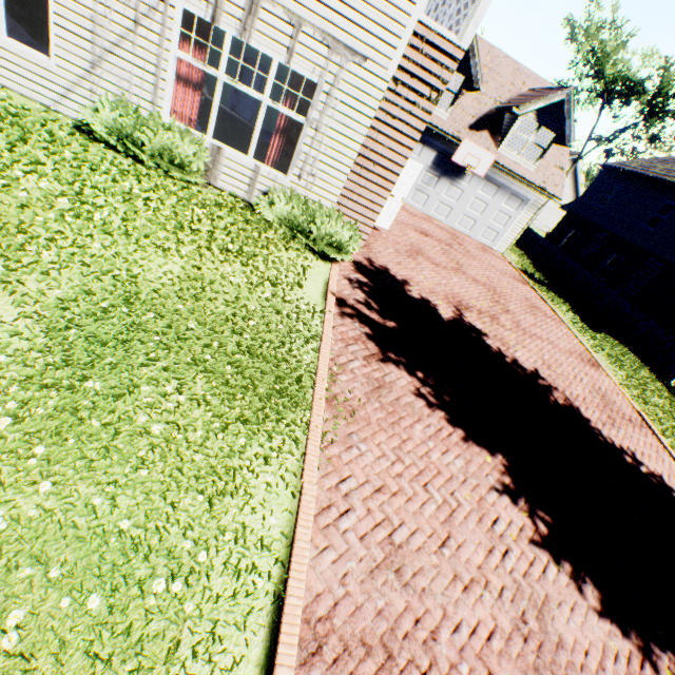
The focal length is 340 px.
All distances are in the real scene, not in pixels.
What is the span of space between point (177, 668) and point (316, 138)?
8.34 m

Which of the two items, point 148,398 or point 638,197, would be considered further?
point 638,197

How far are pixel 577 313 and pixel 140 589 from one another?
714 inches

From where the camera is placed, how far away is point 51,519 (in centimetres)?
300

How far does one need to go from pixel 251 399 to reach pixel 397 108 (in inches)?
269

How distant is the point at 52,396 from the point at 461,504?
543cm

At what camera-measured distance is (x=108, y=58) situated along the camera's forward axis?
663 cm

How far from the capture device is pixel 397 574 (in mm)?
3973

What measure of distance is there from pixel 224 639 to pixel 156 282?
15.3ft

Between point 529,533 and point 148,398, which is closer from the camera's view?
point 148,398

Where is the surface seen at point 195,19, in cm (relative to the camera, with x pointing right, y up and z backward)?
(-273, 611, -648)

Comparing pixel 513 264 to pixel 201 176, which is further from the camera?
pixel 513 264

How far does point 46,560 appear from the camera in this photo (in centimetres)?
278

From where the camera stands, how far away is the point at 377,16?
20.0ft

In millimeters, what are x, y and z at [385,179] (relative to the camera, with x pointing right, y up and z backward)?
(1154, 3792, -8117)

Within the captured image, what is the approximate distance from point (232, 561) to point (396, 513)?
2135mm

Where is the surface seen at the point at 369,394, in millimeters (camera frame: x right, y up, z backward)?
(547, -977, -5738)

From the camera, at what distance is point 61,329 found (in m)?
4.23

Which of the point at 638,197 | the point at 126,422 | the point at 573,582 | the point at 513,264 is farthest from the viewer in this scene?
the point at 638,197

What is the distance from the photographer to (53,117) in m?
6.87

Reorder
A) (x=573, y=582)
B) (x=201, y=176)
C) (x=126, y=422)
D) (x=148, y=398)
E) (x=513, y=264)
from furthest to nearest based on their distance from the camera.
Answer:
(x=513, y=264) > (x=201, y=176) > (x=573, y=582) > (x=148, y=398) > (x=126, y=422)

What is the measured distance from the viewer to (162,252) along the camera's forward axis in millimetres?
5691

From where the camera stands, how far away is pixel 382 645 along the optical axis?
344cm
